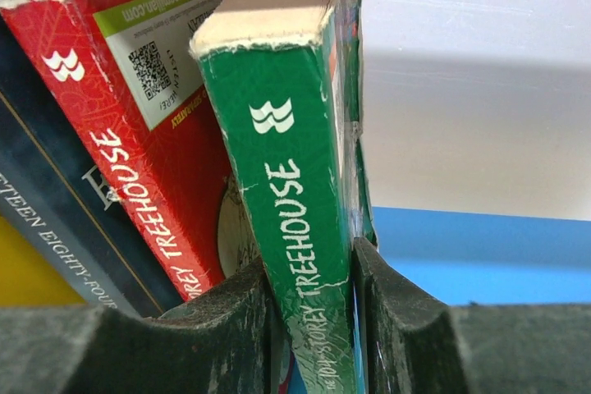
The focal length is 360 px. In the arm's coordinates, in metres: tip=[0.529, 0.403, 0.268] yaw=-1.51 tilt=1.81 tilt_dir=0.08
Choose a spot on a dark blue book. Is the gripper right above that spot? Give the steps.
Dark blue book: at (48, 188)
Going straight down, the gripper lands at: (313, 368)
Gap right in the picture ≈ -0.072 m
Gap up in the picture ≈ -0.034 m, after correcting for the viewing angle (in raw pixels, the point is above the landing spot)
Picture right, in the arm's axes = (cos(yaw), sin(yaw)) = (cos(-1.51), sin(-1.51)) = (0.061, -0.998)
Picture up, in the arm's axes = (-sin(yaw), cos(yaw)) = (0.998, 0.061)
Move = gap right × picture right + gap up × picture up = -0.072 × (0.061, -0.998) + (-0.034) × (0.998, 0.061) = (-0.038, 0.070) m
New position = tip + move = (0.529, 0.403) + (-0.038, 0.070) = (0.491, 0.473) m
Distance to move = √((-0.038)² + 0.070²) = 0.080 m
Lined up (within 0.02 m)? 0.080 ≥ 0.02, so no
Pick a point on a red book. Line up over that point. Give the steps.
Red book: at (105, 47)
Going straight down, the gripper lands at: (313, 368)
Gap right in the picture ≈ -0.047 m
Gap up in the picture ≈ -0.032 m, after correcting for the viewing angle (in raw pixels, the point is above the landing spot)
Picture right, in the arm's axes = (cos(yaw), sin(yaw)) = (cos(-1.51), sin(-1.51)) = (0.061, -0.998)
Picture up, in the arm's axes = (-sin(yaw), cos(yaw)) = (0.998, 0.061)
Move = gap right × picture right + gap up × picture up = -0.047 × (0.061, -0.998) + (-0.032) × (0.998, 0.061) = (-0.035, 0.045) m
New position = tip + move = (0.529, 0.403) + (-0.035, 0.045) = (0.494, 0.448) m
Distance to move = √((-0.035)² + 0.045²) = 0.057 m
Lined up already (within 0.02 m)? 0.057 ≥ 0.02, so no
